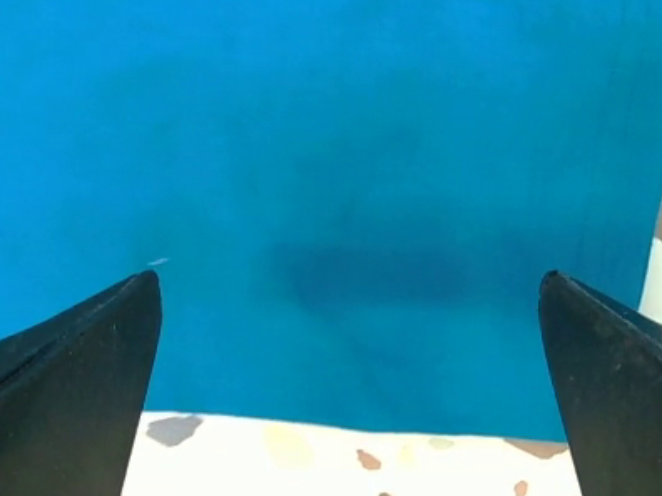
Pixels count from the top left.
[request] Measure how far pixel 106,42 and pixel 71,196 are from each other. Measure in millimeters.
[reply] approx. 47 millimeters
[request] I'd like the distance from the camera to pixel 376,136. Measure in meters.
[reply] approx. 0.189 meters
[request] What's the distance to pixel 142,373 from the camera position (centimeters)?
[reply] approx. 14.0 centimeters
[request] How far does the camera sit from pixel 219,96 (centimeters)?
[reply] approx. 18.7 centimeters
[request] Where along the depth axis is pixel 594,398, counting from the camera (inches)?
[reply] approx. 4.6 inches
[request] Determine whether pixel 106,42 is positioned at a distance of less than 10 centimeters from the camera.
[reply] no
